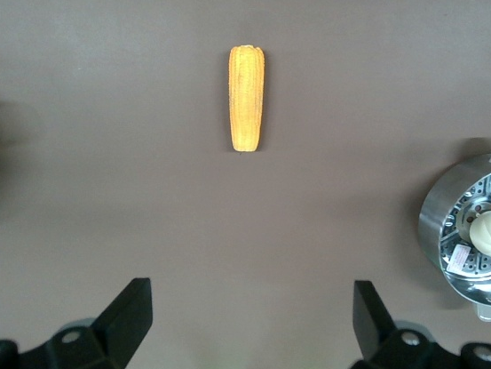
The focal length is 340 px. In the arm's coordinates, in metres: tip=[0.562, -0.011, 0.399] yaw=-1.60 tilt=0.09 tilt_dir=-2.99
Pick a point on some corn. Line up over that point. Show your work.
Corn: at (245, 59)
Going straight down, the gripper lands at: (264, 149)
Offset right in the image: about -0.024 m
Offset up in the image: about 0.136 m
Image right, in the arm's axes = (cos(yaw), sin(yaw)) = (cos(-1.60), sin(-1.60)) = (-0.029, -1.000)
Image up, in the arm's axes = (-sin(yaw), cos(yaw)) = (1.000, -0.029)
Move = offset right * image right + offset up * image up = -0.024 * (-0.029, -1.000) + 0.136 * (1.000, -0.029) = (0.137, 0.020) m
New position = tip + move = (0.562, -0.011) + (0.137, 0.020) = (0.699, 0.009) m
Distance to move = sqrt(0.137^2 + 0.020^2) = 0.138 m
Lined up before moving (within 0.02 m)? 0.138 >= 0.02, so no
